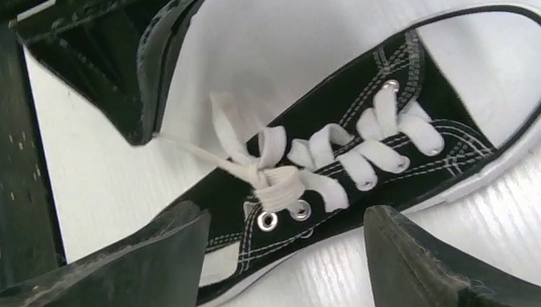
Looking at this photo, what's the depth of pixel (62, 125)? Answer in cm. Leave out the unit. 34
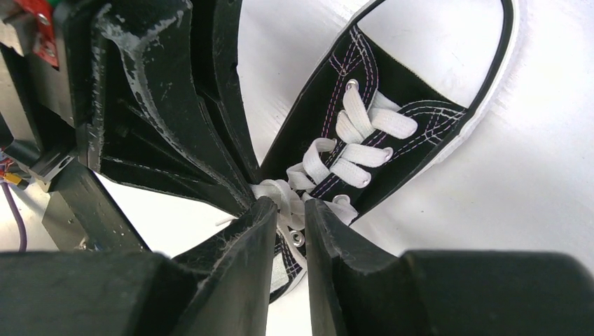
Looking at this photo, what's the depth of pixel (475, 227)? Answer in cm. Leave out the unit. 17
